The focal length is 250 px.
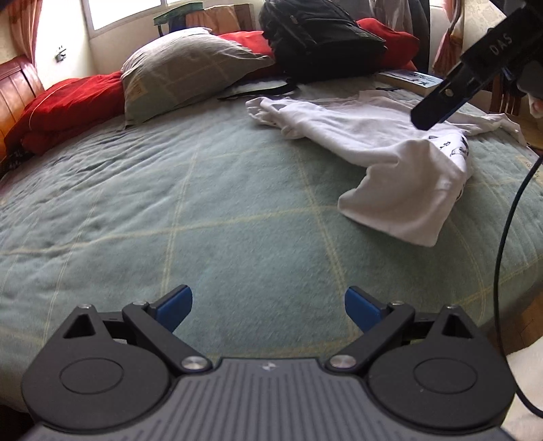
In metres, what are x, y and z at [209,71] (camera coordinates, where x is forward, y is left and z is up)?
(0.584, 0.164, 0.434)

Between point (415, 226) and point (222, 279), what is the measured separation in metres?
0.174

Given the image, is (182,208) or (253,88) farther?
(253,88)

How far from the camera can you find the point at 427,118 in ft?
0.479

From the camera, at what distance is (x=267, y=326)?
18.8 cm

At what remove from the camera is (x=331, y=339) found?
0.178 meters

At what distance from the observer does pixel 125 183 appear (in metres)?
0.357

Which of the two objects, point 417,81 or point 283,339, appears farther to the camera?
point 417,81

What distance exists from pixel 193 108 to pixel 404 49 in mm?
877

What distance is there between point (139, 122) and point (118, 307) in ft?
1.839

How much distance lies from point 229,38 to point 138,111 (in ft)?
1.939

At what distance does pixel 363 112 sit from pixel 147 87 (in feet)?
1.854

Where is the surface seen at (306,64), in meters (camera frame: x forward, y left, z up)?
(0.575, -0.101, 0.444)

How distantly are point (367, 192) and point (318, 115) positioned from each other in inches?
6.49

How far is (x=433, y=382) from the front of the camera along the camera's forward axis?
0.146 ft

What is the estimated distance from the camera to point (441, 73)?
4.782ft

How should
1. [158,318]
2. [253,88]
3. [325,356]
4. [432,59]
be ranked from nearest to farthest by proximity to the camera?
[158,318], [325,356], [253,88], [432,59]

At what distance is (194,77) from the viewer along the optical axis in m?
0.581

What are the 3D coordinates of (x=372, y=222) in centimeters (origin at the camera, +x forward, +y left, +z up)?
(22.9, -9.9, 0.6)

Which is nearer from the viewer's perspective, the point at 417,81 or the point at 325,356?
the point at 325,356

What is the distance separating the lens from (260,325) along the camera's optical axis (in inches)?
7.45

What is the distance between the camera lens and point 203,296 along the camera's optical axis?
0.208 metres

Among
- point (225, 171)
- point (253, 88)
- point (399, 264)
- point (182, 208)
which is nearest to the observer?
point (399, 264)
